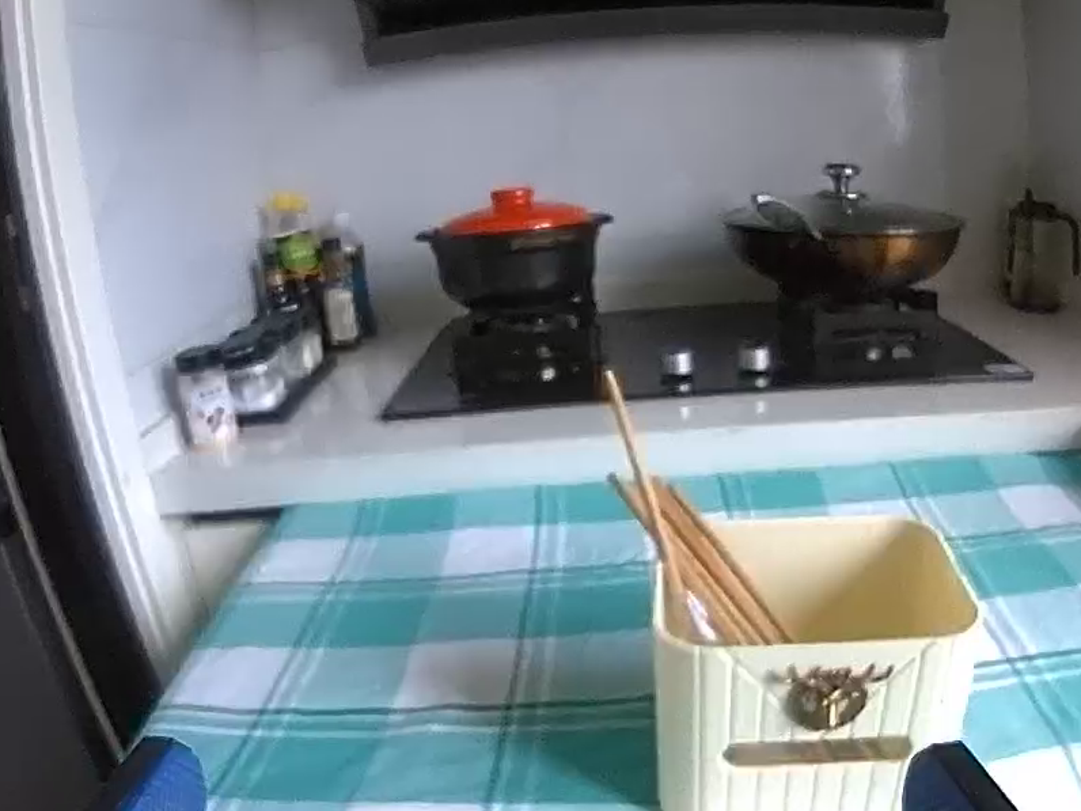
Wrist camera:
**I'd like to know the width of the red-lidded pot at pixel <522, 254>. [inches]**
7.9 in

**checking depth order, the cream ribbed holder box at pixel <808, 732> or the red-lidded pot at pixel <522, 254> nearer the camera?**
the cream ribbed holder box

